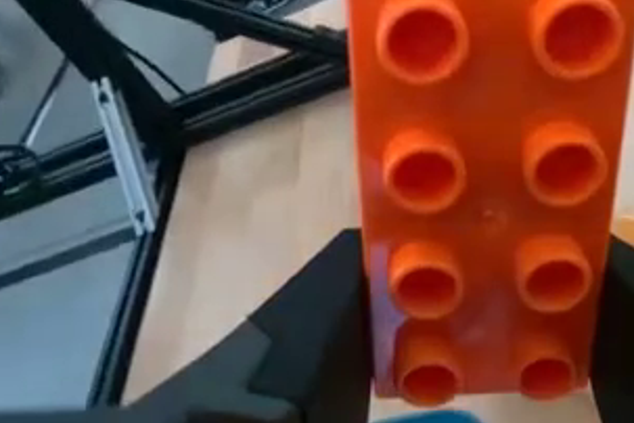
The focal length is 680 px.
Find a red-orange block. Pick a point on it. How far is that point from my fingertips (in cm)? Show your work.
Where the fingertips would meet: pixel (483, 259), depth ~ 10.9 cm
Red-orange block: pixel (488, 151), depth ~ 8.0 cm
Forward = object depth - fingertip depth = 8.0 - 10.9 = -2.9 cm
Right of the fingertips ~ -0.2 cm
Down from the fingertips ~ -1.8 cm
Distance = sqrt(forward**2 + right**2 + down**2) = sqrt((-2.9)**2 + (-0.2)**2 + (-1.8)**2) = 3.4 cm
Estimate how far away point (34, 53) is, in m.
3.541
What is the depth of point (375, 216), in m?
0.085
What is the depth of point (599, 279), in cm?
8.8
